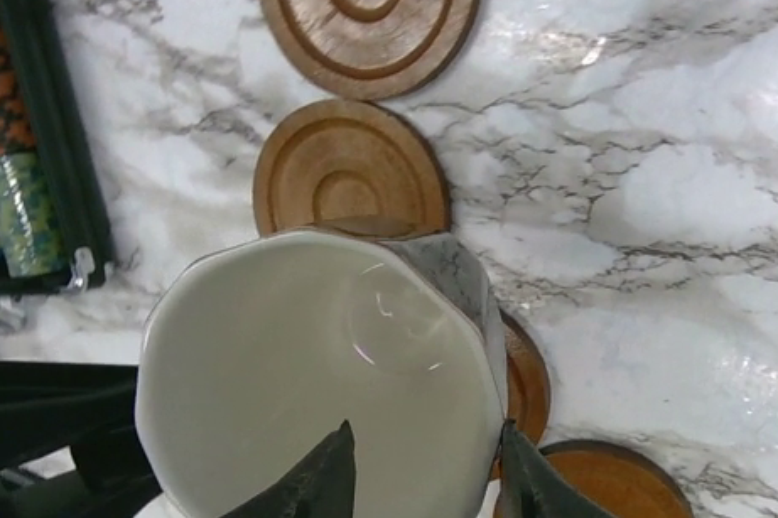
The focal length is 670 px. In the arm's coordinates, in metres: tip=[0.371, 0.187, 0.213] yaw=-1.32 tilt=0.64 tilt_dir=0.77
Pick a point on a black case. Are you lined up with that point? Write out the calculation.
Black case: pixel (27, 32)
Where the gripper would land if lowered vertically: (577, 270)
Offset right in the picture: about -0.293 m
Offset up in the picture: about 0.118 m
Picture right, in the arm's axes = (cos(yaw), sin(yaw)) = (cos(-1.32), sin(-1.32)) = (0.248, -0.969)
Picture up, in the arm's axes = (-sin(yaw), cos(yaw)) = (0.969, 0.248)
Move = offset right * picture right + offset up * picture up = -0.293 * (0.248, -0.969) + 0.118 * (0.969, 0.248) = (0.042, 0.313) m
Target = tip + move = (0.371, 0.187) + (0.042, 0.313) = (0.413, 0.500) m
Length of the move = sqrt(0.042^2 + 0.313^2) = 0.316 m
Lined up (within 0.02 m)? 0.316 >= 0.02, so no
